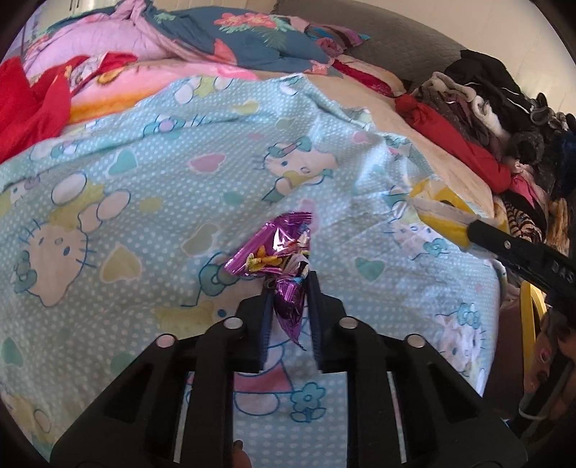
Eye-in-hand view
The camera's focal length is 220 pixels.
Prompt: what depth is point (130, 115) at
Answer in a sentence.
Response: The estimated depth of point (130, 115) from the camera is 18.3 centimetres.

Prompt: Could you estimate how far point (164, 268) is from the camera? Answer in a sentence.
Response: Judging by eye, point (164, 268) is 12.5 centimetres from the camera.

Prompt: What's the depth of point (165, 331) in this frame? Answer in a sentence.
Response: The camera is separated from point (165, 331) by 10.0 centimetres.

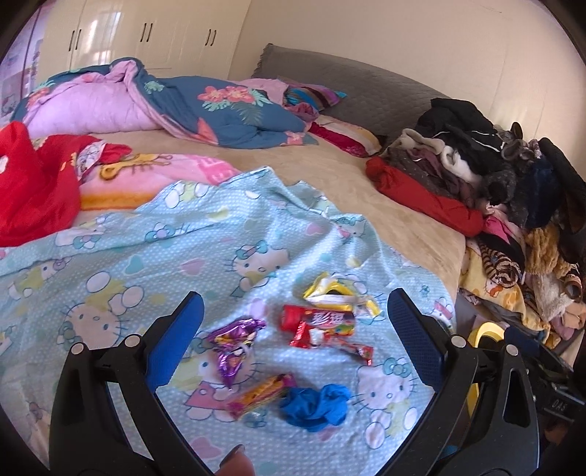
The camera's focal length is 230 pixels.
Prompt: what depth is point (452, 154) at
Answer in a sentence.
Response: The estimated depth of point (452, 154) from the camera is 75.0 centimetres.

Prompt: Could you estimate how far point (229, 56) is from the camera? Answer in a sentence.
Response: Judging by eye, point (229, 56) is 212.4 centimetres from the camera.

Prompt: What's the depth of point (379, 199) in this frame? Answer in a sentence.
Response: The camera is separated from point (379, 199) by 71.2 centimetres.

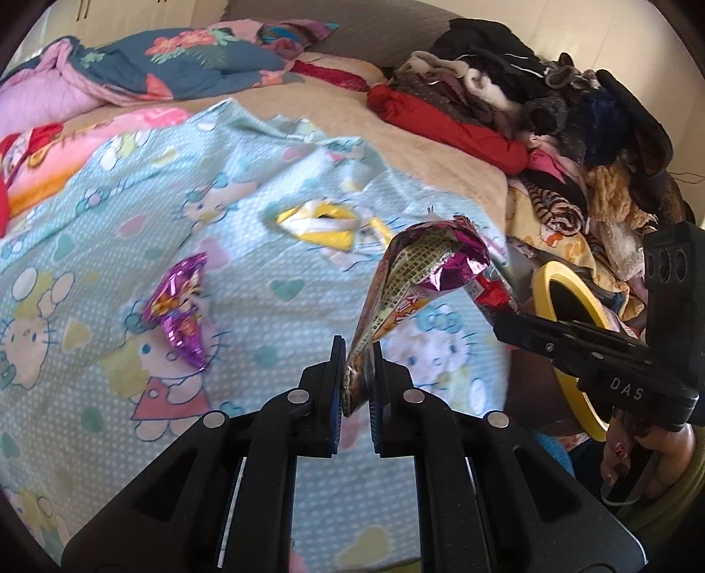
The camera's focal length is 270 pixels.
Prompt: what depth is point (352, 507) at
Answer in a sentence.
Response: The estimated depth of point (352, 507) from the camera is 11.8 centimetres.

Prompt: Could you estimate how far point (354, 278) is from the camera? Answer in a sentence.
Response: Judging by eye, point (354, 278) is 24.4 centimetres from the camera.

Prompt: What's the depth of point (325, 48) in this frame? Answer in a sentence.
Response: The camera is separated from point (325, 48) by 108.1 centimetres.

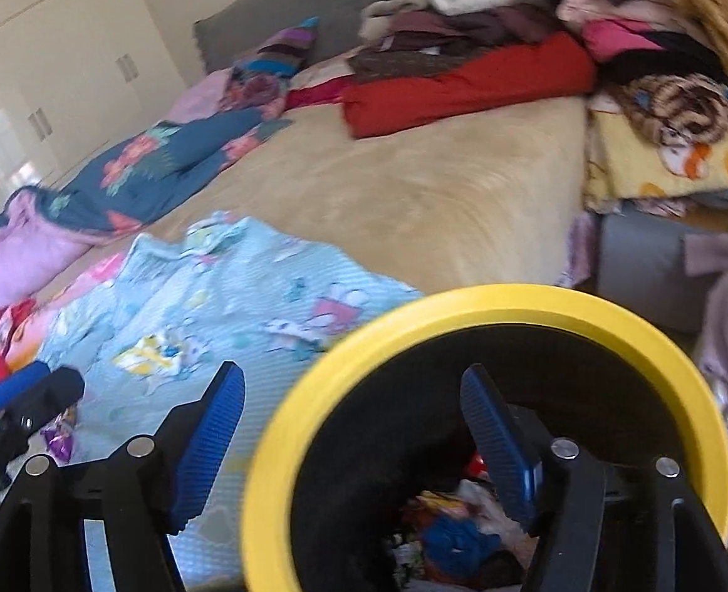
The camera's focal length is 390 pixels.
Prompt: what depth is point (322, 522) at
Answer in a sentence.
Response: The estimated depth of point (322, 522) from the camera is 22.7 centimetres.

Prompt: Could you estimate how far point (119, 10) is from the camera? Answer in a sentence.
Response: Judging by eye, point (119, 10) is 189.5 centimetres from the camera.

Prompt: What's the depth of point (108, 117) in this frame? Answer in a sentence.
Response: The camera is separated from point (108, 117) by 216.8 centimetres.

